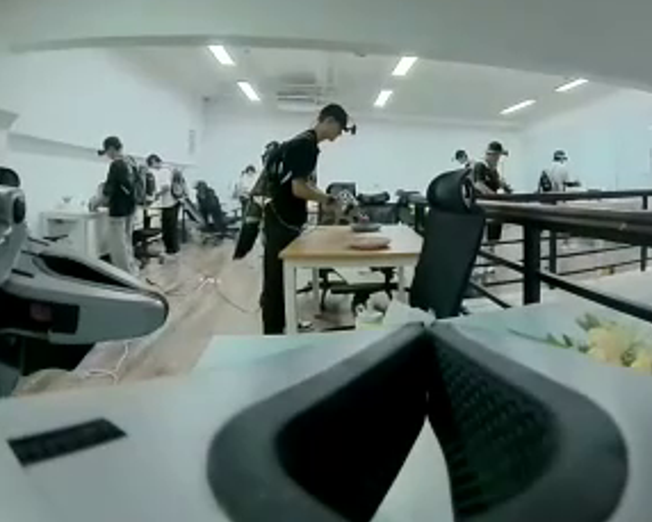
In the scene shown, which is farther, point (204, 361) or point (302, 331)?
point (302, 331)

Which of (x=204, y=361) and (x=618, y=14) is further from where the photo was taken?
(x=618, y=14)

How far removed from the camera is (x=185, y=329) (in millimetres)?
2780

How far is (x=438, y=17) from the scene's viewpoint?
2.063m

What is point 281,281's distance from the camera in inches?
87.59

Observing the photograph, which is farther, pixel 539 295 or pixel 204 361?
pixel 539 295

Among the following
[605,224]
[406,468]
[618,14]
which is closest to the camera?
[406,468]

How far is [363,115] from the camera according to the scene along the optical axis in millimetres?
4889

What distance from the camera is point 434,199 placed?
4.627 feet

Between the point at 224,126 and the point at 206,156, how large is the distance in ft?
1.839

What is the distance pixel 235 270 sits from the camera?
15.365 ft

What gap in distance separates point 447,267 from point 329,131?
1.469 metres

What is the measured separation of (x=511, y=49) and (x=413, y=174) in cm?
298.6

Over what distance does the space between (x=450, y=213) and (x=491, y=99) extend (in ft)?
14.994

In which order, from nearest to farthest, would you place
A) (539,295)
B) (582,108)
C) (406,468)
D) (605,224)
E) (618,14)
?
(406,468) → (605,224) → (539,295) → (618,14) → (582,108)

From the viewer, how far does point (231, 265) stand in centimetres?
489.0

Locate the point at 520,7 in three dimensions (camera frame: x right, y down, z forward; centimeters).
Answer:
(150.2, -203.5, 196.1)

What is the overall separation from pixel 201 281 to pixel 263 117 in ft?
9.233

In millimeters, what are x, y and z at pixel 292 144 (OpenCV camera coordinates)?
(-237, -734, 2193)

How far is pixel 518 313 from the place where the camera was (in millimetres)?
778

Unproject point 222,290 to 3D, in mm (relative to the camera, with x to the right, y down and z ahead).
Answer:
(-1081, 324, 3818)

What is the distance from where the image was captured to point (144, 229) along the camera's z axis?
4765 millimetres

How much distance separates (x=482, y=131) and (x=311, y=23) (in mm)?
3572
